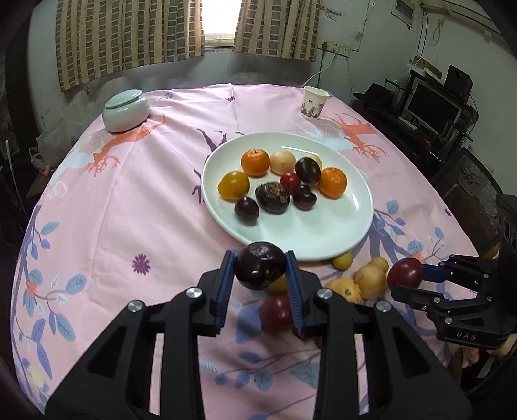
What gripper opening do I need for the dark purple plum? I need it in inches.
1.3 in
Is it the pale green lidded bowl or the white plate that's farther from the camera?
The pale green lidded bowl
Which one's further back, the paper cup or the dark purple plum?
The paper cup
